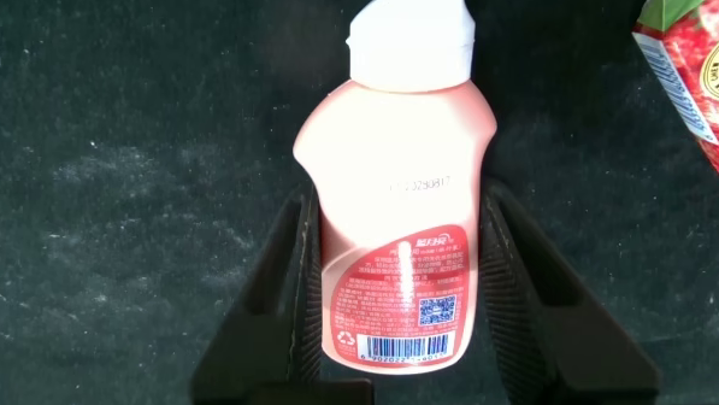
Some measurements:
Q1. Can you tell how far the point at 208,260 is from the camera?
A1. ~13.7cm

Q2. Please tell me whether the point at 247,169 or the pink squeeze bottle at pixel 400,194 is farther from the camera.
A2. the point at 247,169

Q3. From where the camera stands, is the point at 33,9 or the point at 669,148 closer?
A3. the point at 33,9

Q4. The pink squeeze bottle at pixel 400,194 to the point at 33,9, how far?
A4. ~10.3cm

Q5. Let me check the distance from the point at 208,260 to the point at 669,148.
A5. ~15.5cm

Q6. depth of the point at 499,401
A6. ~17.8cm

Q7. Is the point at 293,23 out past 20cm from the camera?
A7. no

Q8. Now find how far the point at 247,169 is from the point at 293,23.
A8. ~4.4cm

